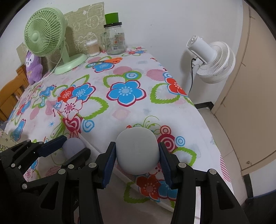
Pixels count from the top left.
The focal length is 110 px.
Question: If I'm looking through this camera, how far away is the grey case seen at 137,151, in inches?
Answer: 4.0 in

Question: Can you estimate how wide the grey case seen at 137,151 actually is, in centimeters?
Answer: 4.4 cm

